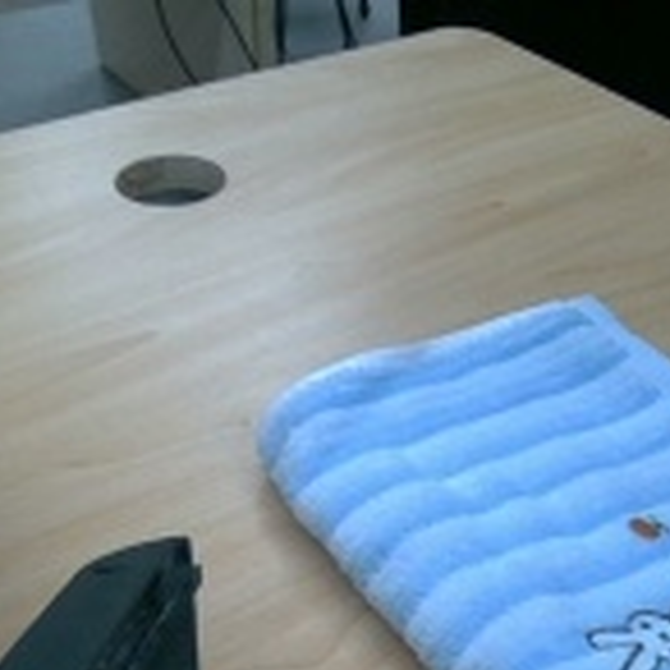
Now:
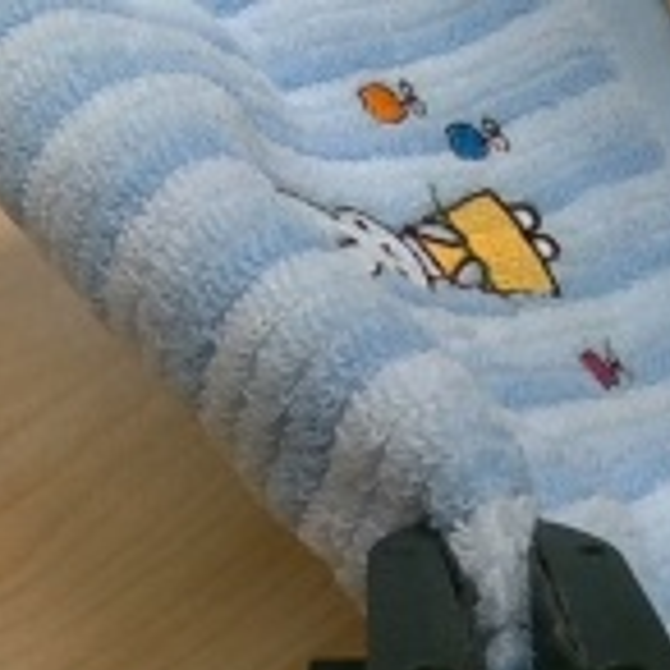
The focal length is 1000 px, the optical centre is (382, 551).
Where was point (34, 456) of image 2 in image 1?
[376, 637]
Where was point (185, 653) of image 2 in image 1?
out of view
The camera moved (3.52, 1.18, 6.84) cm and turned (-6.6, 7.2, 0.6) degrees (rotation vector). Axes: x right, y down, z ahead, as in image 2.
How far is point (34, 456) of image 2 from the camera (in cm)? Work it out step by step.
Same point in image 1: (376, 637)
Lens distortion: small
Corrected for the turn = (376, 637) rotated by (6.6, -7.2, -0.6) degrees = (250, 522)
Parallax in x = 250 − 34 = 216 px
Pixels from centre = 250 − 382 = -132 px
Depth = (focal length × move right − pixels from centre × move ahead) ÷ parallax = (1000 × 3.52 − (-132) × 6.84) ÷ 216 = (3520 − (-902.88)) ÷ 216 = 4422.88 ÷ 216 = 20.5 cm
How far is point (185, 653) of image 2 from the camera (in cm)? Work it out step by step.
Same point in image 1: out of view, so can't triangulate
Depth ≈ 18.1 cm
